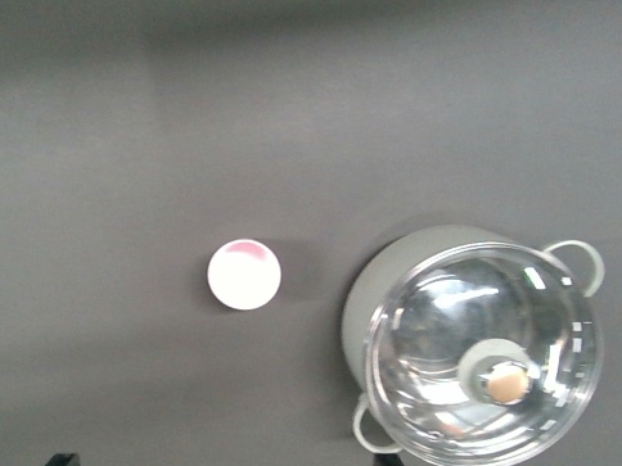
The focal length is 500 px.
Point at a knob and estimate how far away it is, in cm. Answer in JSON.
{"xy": [504, 381], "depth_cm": 45.0}
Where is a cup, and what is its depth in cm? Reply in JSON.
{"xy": [244, 274], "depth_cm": 54.9}
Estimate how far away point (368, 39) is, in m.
0.557
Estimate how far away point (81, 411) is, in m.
0.669
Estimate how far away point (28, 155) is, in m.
0.589
